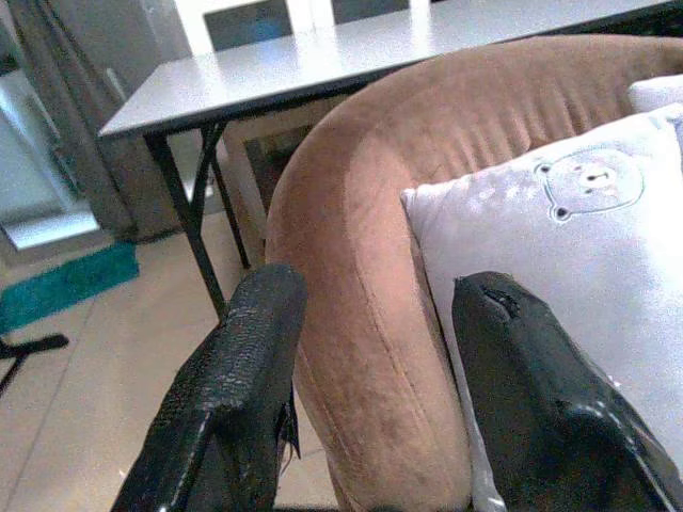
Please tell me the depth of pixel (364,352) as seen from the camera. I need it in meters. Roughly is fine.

0.37

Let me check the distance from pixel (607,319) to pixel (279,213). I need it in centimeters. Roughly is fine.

32

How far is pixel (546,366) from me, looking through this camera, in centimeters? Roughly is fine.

6

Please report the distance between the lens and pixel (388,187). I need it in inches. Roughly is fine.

20

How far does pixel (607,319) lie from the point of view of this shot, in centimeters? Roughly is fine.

35

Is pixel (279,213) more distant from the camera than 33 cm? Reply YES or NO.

YES

